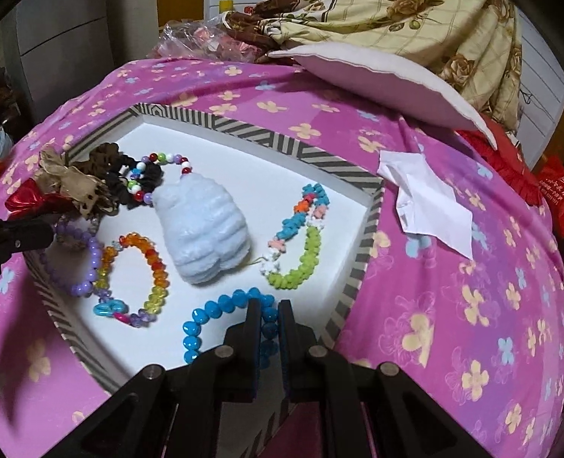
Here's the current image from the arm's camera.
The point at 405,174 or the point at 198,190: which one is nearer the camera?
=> Closer: the point at 198,190
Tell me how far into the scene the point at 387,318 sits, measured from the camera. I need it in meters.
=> 0.15 m or so.
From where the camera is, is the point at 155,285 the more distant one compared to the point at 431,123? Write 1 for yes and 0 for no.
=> 0
